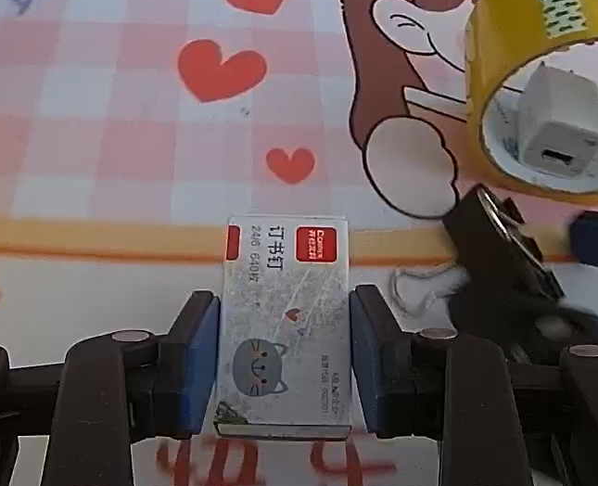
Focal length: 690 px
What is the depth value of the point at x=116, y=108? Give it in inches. 9.3 in
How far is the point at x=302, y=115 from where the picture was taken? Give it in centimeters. 24.4 cm
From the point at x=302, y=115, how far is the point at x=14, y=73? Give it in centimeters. 11.0 cm
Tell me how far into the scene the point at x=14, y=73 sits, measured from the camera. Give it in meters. 0.239 m
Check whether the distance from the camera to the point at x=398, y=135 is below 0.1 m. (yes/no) No
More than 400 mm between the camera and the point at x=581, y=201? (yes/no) No
